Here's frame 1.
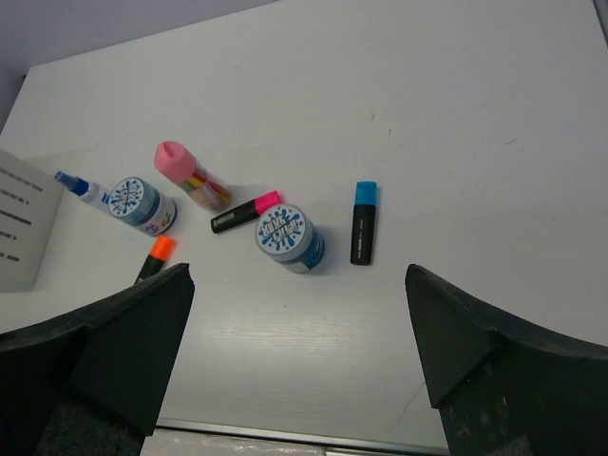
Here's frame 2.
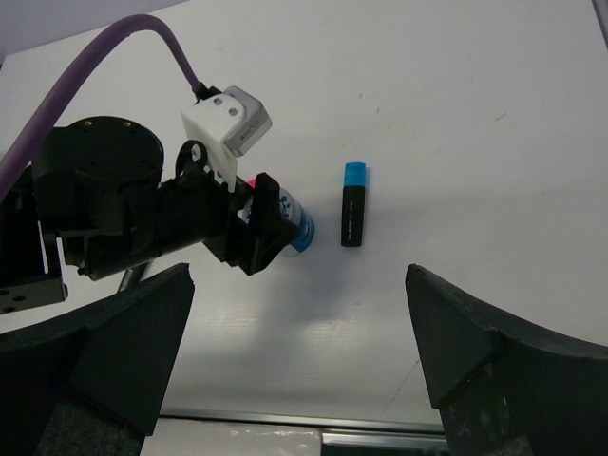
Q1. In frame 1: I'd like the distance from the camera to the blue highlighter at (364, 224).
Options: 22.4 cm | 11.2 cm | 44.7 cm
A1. 44.7 cm

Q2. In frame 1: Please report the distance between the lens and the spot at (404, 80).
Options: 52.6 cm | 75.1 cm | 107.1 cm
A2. 52.6 cm

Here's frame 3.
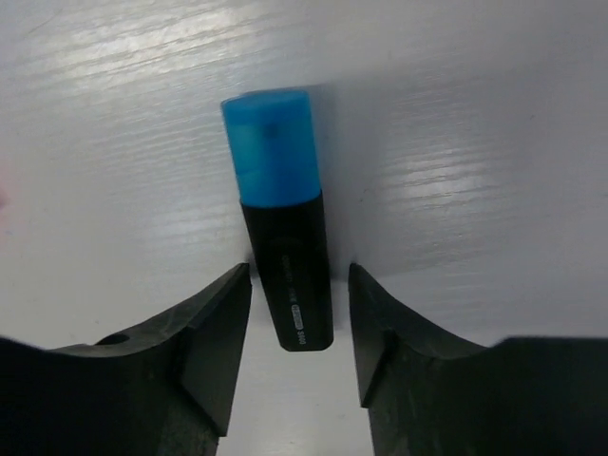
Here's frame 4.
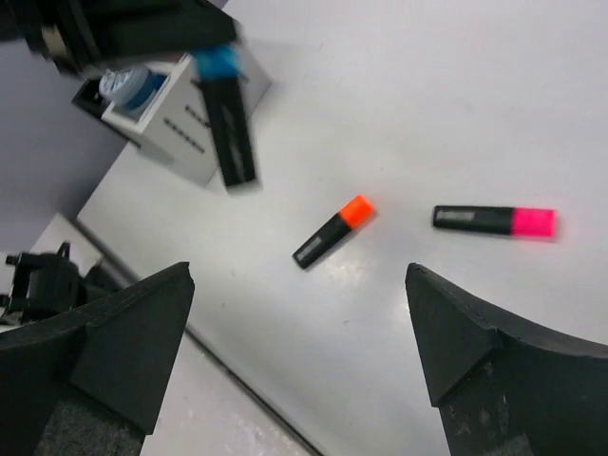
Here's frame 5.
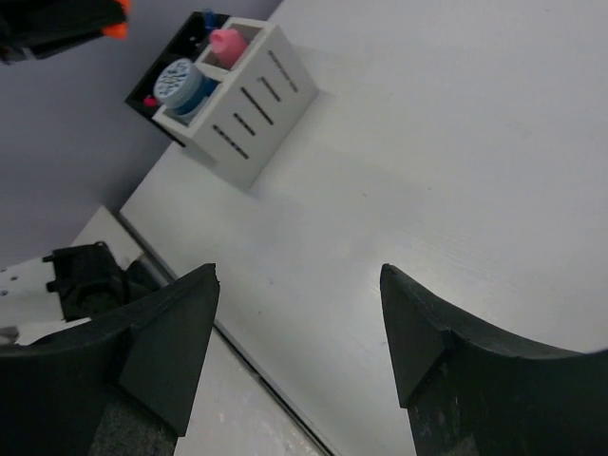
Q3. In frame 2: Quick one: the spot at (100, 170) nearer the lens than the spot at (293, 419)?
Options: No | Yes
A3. Yes

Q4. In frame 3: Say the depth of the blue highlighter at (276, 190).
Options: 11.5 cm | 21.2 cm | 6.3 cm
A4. 11.5 cm

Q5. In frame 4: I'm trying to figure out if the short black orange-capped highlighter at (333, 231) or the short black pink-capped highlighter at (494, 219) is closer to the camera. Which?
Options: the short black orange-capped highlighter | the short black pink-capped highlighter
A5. the short black pink-capped highlighter

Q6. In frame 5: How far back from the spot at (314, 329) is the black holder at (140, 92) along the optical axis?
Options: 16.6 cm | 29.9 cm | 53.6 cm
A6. 16.6 cm

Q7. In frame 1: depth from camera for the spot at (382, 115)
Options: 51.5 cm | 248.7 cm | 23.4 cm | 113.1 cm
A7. 51.5 cm

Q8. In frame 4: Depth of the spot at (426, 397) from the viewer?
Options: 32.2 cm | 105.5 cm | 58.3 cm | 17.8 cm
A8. 32.2 cm

